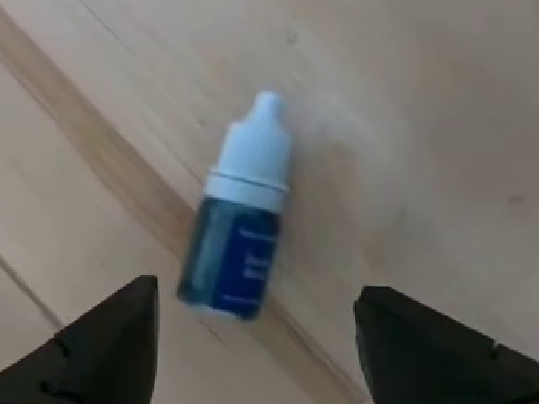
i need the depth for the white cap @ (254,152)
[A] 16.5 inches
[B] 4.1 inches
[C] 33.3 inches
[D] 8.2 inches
[B] 4.1 inches
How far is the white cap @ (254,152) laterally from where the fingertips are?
Left: 0.1 inches.
